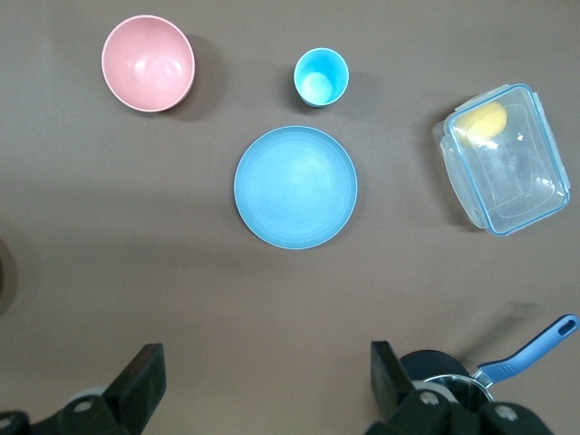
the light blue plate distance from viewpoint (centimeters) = 58.5
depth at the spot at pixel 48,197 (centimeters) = 58.9
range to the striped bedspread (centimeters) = no striped bedspread in this image
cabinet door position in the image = can't see any cabinet door
